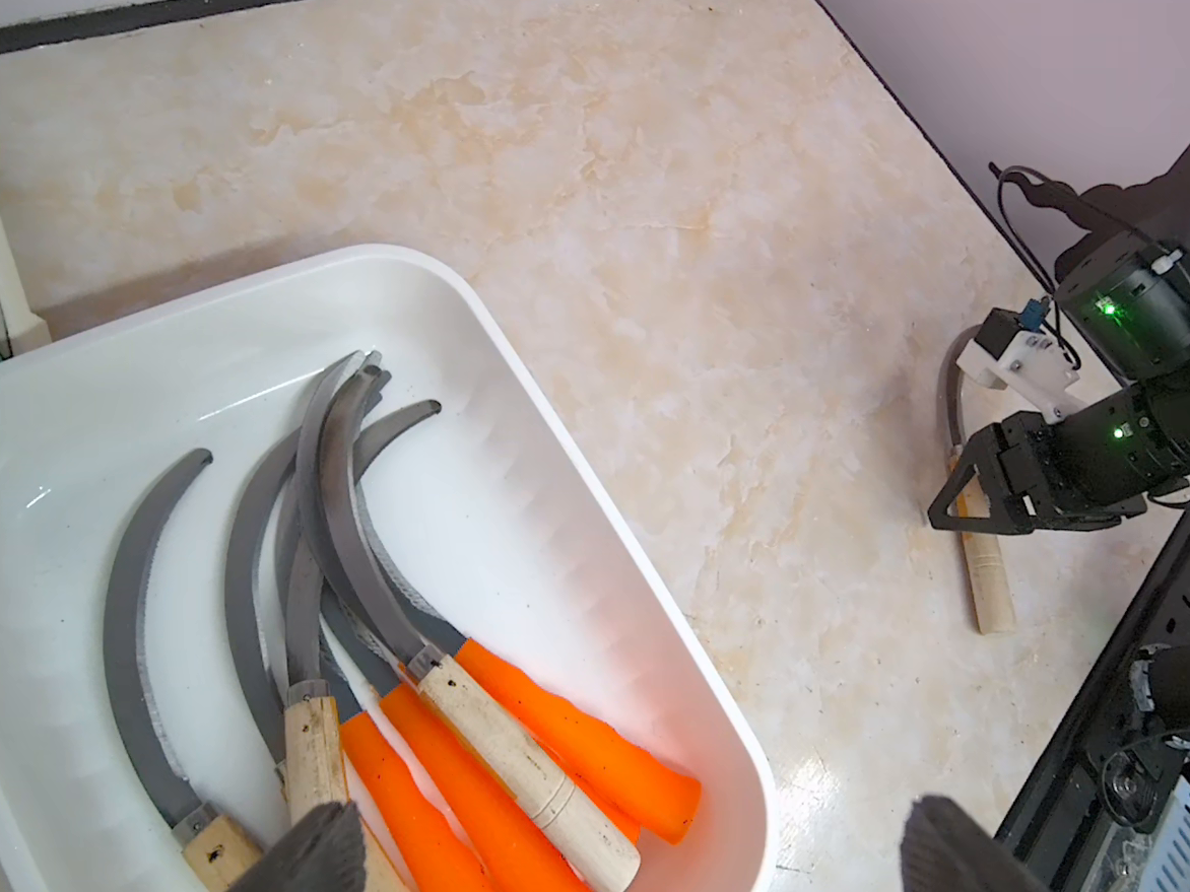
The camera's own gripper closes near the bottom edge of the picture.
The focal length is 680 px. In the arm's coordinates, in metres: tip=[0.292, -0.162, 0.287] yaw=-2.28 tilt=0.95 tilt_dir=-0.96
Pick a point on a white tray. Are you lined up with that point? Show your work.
White tray: pixel (12, 475)
Where the gripper would land, going straight down: (445, 808)
Offset right in the image ≈ -0.196 m
Offset up in the image ≈ 0.121 m
Image right, in the arm's axes = (cos(yaw), sin(yaw)) = (cos(-2.28), sin(-2.28)) = (-0.651, -0.759)
Image up, in the arm's axes = (-sin(yaw), cos(yaw)) = (0.759, -0.651)
Move = offset right × image right + offset up × image up = -0.196 × (-0.651, -0.759) + 0.121 × (0.759, -0.651) = (0.219, 0.070) m
New position = tip + move = (0.292, -0.162) + (0.219, 0.070) = (0.511, -0.092) m
Distance to move = √(0.219² + 0.070²) = 0.230 m
Lined up (within 0.02 m)? 0.230 ≥ 0.02, so no
